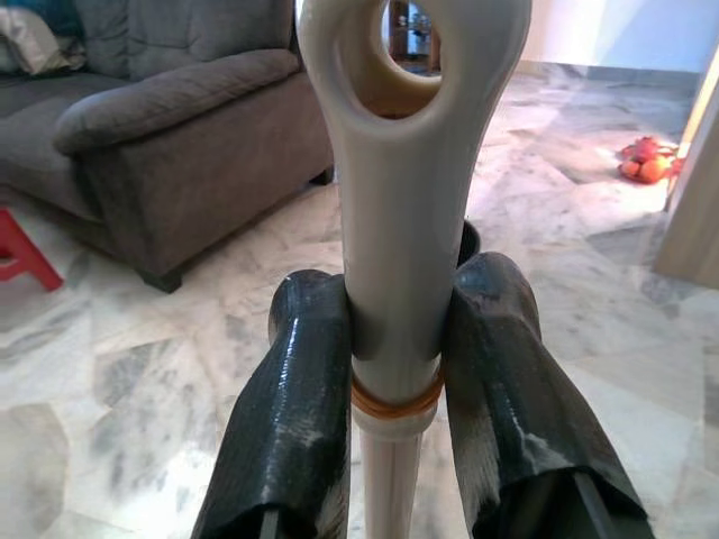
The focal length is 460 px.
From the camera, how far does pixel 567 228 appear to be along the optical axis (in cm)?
144.2

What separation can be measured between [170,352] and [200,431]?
266 mm

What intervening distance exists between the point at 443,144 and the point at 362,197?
0.014 meters

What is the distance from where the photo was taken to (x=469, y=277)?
90 mm

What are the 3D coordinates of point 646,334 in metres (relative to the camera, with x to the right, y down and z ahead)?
(0.667, 0.162, 1.065)

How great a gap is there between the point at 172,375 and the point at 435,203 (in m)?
1.127

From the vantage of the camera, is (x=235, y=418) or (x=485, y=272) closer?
(x=235, y=418)

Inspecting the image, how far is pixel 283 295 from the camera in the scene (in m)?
0.113

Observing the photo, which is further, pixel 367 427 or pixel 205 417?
pixel 205 417

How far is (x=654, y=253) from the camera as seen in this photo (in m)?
1.314

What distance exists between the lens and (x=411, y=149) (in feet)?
0.204

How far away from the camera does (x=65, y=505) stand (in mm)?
847

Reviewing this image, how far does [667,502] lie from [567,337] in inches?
14.83

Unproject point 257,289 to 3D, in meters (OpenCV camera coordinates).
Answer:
(-0.289, 0.069, 1.299)

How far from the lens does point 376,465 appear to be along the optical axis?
0.423 feet

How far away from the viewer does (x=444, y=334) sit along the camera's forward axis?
0.299ft

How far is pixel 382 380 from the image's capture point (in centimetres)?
9.9

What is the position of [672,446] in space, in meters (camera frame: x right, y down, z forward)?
(0.583, 0.341, 0.854)

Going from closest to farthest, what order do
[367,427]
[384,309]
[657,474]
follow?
[384,309] < [367,427] < [657,474]

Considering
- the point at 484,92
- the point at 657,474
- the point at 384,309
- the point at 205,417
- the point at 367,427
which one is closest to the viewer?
the point at 484,92

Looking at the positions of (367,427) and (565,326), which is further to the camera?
(565,326)

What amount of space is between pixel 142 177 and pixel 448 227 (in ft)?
3.640

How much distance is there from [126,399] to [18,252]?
1.921 ft
